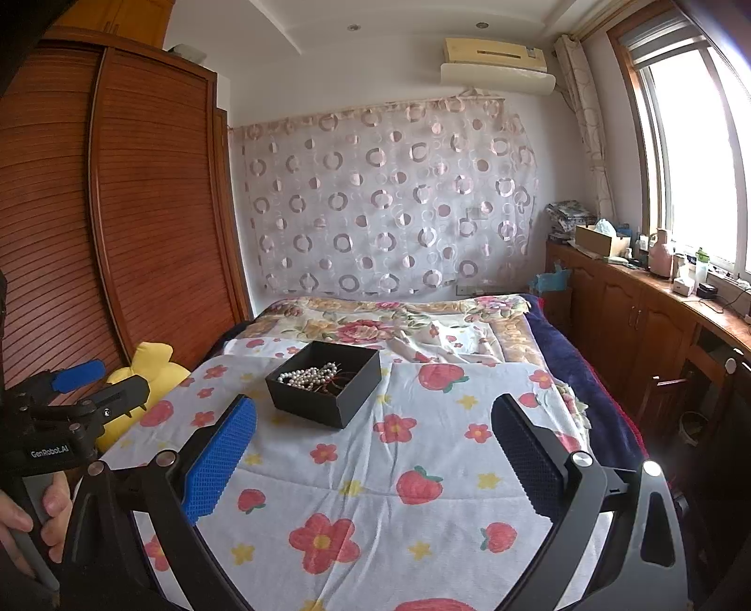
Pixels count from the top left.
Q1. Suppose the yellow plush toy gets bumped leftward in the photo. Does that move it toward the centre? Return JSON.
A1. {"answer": "no"}

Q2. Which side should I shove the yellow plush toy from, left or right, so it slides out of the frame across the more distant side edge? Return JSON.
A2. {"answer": "left"}

